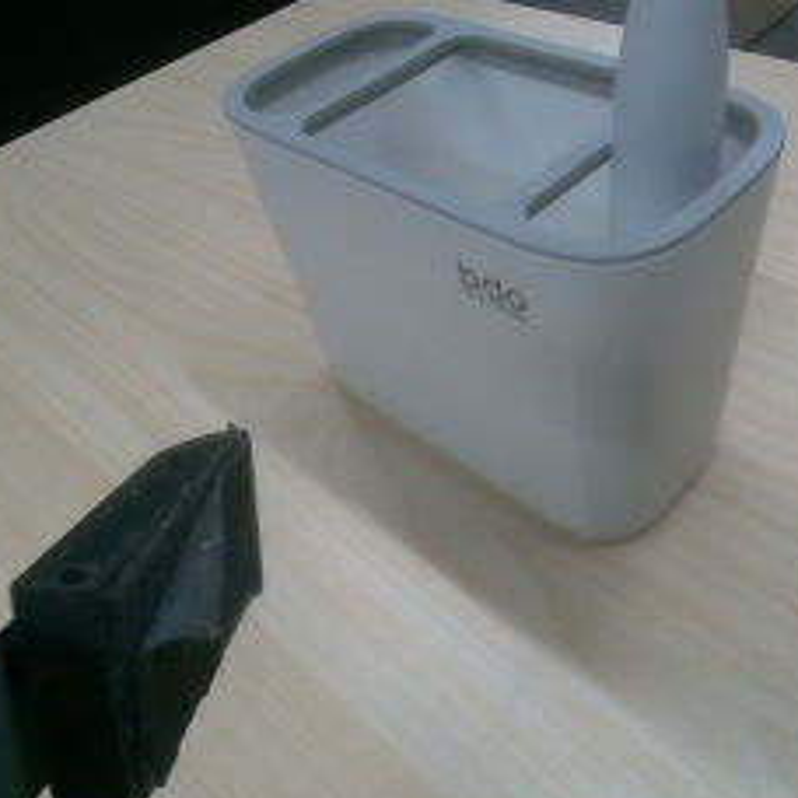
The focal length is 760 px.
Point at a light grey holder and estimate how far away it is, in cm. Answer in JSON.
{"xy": [526, 330], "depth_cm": 17.6}
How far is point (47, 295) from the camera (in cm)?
36.3
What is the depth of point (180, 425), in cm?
29.5
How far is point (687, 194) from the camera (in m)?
0.167
